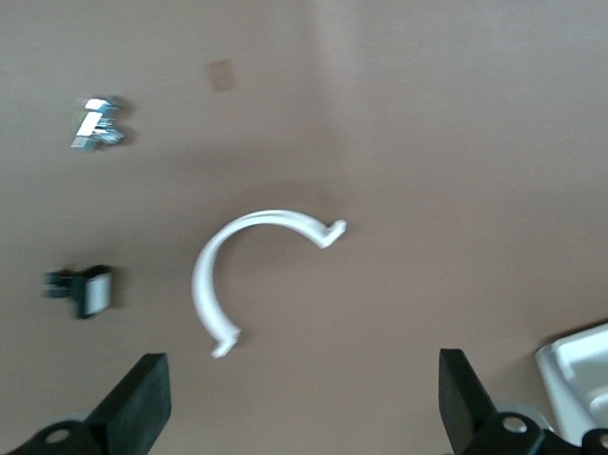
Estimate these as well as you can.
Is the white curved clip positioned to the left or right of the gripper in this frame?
Left
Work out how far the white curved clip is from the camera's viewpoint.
49.7 cm
